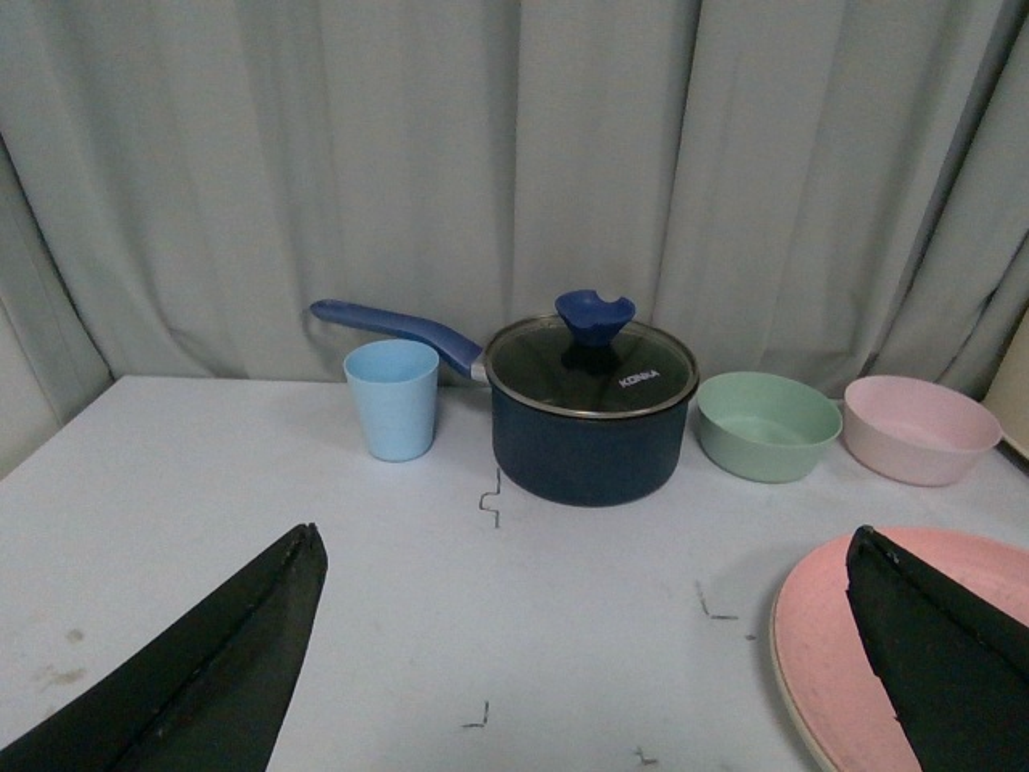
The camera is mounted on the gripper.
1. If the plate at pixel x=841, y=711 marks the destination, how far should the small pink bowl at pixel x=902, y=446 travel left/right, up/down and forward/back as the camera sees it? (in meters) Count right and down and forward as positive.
(-0.138, 0.129, -0.173)
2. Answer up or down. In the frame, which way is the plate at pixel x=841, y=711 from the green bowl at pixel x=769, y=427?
down
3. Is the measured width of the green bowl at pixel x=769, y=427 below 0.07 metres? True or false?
false
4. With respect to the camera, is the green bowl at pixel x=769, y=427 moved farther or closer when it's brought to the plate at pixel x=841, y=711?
closer
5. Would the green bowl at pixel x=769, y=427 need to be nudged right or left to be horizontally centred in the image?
left
